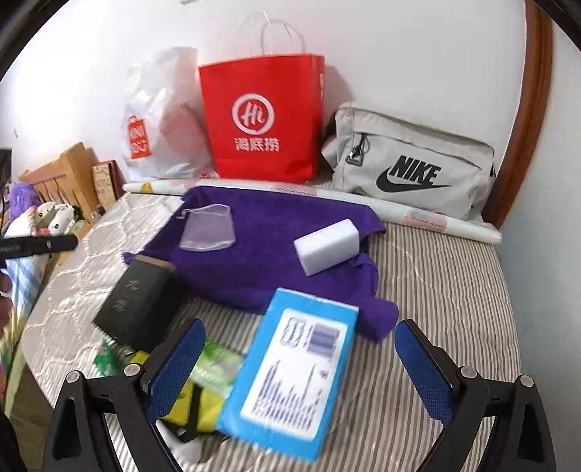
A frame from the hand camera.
In this image, the depth of point x=384, y=191 is roughly 40.9 centimetres.
The depth at point x=352, y=107 is 38.9 centimetres.
When point x=407, y=314 and point x=223, y=417 are compared by distance to the camera, the closer is point x=223, y=417.
Comparing how far point x=131, y=173 and point x=263, y=53 are from the camera, the nearer is point x=263, y=53.
Point x=368, y=379 has a depth from the camera of 22.2 centimetres.
The 3D distance between point x=263, y=53 and point x=131, y=173 comes to 45.0 centimetres.
